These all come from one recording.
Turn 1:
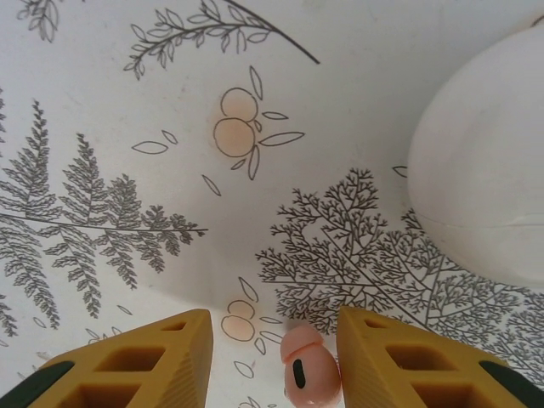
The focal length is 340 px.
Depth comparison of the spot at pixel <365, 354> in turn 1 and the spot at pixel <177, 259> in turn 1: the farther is the spot at pixel <177, 259> in turn 1.
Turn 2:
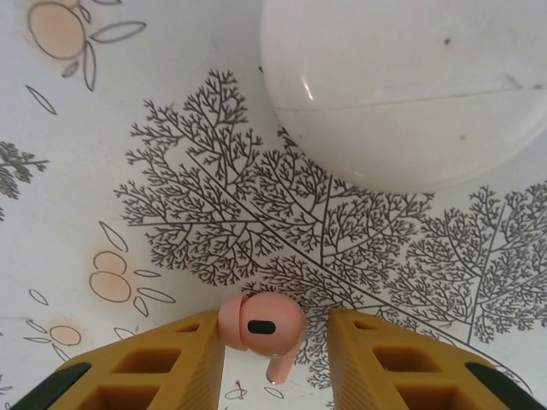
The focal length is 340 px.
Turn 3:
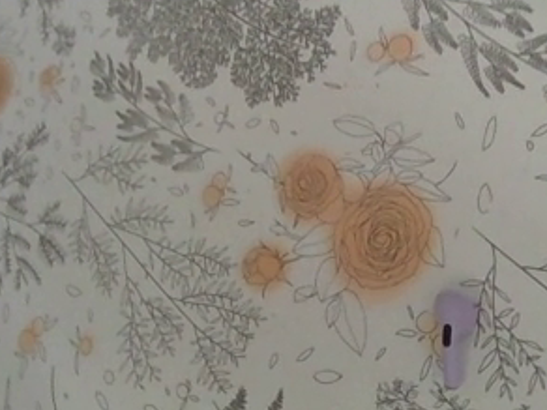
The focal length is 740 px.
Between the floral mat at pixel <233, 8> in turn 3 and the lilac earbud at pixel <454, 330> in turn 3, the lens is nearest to the lilac earbud.
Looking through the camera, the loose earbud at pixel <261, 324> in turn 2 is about 8.1 centimeters away.
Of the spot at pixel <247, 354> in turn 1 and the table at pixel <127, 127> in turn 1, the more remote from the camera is the spot at pixel <247, 354> in turn 1.
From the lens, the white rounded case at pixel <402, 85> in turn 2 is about 4.8 centimeters away.
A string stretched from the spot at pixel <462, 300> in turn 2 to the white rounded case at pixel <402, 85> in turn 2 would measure 6.8 centimeters.
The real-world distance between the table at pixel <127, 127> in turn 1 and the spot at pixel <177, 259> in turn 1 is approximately 3.9 centimeters.
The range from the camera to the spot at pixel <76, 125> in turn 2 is 7.0 centimeters.
